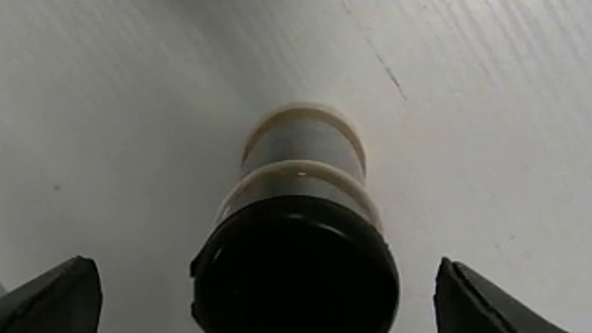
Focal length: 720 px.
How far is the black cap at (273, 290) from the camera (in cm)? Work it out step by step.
Physical span: about 3.9 cm
Endpoints: (195, 290), (398, 290)
Span in the image = 398 - 195 = 203 px
Distance = focal length * physical span / span in the image = 720 * 3.9 / 203 = 13.8 cm
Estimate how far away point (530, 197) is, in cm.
24.2
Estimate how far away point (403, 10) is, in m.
0.224
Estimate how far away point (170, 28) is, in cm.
22.8
